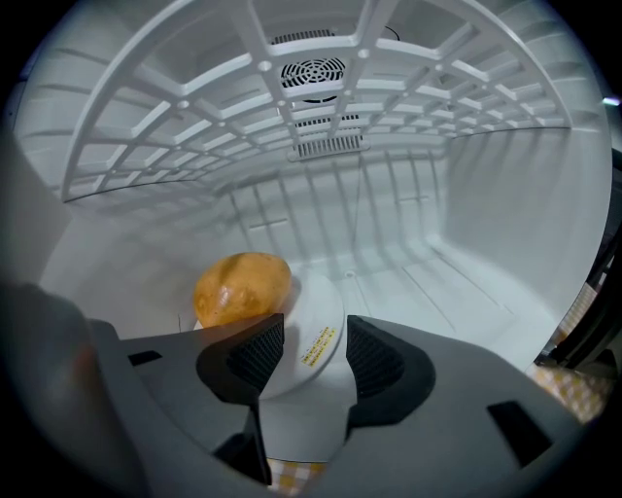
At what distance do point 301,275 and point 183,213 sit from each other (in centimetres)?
16.4

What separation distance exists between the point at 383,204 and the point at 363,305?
0.447 feet

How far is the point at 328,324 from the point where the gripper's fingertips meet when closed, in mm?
27

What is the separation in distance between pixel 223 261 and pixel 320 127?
0.14 m

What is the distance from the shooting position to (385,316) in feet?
0.39

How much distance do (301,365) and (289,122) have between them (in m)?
0.17

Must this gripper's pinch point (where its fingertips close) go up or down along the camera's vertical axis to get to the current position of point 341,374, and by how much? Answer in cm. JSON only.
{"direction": "down", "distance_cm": 3.7}

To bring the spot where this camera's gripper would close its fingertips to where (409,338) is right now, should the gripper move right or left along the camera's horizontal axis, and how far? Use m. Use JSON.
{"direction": "right", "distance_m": 0.053}

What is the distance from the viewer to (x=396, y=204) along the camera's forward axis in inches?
7.38

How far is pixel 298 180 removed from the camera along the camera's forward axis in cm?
17.9

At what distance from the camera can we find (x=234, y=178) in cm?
17.6

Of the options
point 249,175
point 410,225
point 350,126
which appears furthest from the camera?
point 410,225

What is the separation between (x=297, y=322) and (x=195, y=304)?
0.09 meters

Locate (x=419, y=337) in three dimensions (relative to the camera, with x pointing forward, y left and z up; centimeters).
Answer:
(5.4, -5.1, -4.4)

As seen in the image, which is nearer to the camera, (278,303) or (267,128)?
(267,128)

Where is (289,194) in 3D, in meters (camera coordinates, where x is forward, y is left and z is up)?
(0.185, 0.031, 0.069)

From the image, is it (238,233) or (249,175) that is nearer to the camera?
(249,175)

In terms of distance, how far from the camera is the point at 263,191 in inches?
7.21

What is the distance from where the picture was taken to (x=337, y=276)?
0.18m

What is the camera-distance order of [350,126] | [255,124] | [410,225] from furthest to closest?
[410,225] → [350,126] → [255,124]

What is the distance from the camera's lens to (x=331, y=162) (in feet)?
0.56

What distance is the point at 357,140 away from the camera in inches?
6.21

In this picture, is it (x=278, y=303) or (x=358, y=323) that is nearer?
(x=358, y=323)

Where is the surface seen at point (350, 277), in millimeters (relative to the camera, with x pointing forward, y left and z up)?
(179, -47, -39)

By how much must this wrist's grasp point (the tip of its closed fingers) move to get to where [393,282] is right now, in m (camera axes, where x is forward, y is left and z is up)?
(0.047, -0.099, 0.012)

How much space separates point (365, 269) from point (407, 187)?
0.13 m

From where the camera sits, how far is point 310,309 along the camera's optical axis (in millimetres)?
137
